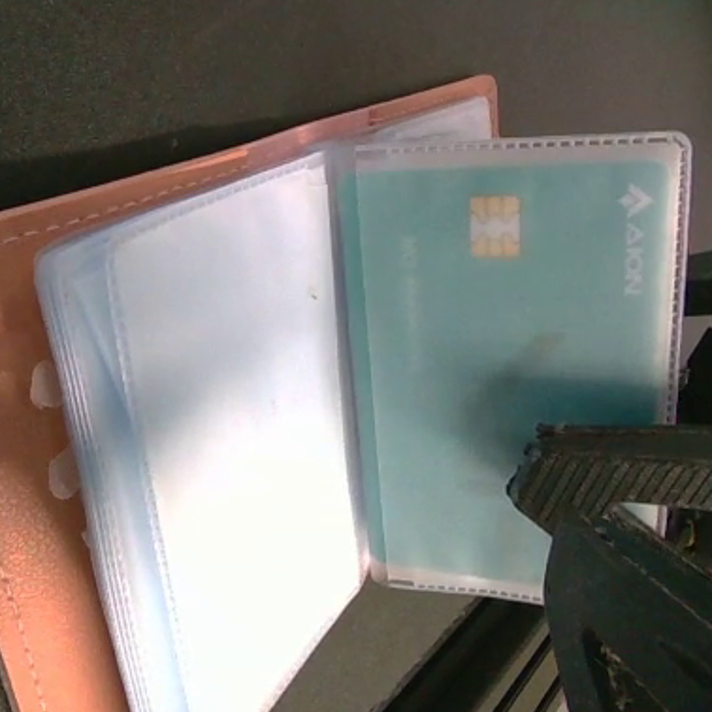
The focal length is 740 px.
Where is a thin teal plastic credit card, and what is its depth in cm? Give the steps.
Pixel: (513, 296)
Edge pixels: (353, 376), (673, 365)
Size in the image = √((673 − 353)² + (376 − 365)²) = 320 px
Physical size ≈ 5.5 cm
Distance from the camera = focal length × physical size / size in the image = 740 × 5.5 / 320 = 12.7 cm
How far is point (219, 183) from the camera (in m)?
0.12
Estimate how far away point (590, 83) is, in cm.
25.1
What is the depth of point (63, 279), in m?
0.09
